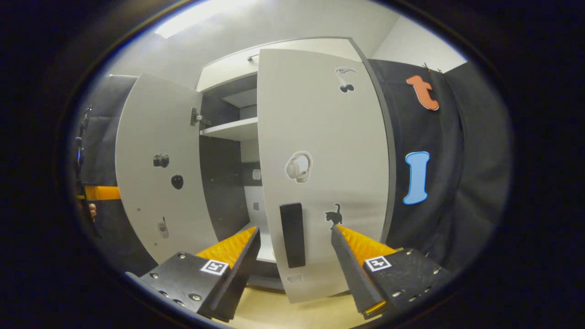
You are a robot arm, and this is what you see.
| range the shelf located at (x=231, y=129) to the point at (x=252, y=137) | 182 mm. |
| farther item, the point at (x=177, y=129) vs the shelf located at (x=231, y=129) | The shelf located at (x=231, y=129). |
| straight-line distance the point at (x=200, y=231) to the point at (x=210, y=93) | 485 mm. |
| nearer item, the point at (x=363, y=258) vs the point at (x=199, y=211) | The point at (x=363, y=258). |
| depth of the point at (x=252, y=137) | 561 mm. |
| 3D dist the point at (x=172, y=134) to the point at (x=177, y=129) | 23 mm. |
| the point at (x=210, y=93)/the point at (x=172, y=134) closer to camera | The point at (x=172, y=134). |
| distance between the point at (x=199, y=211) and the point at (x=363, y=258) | 416 mm. |
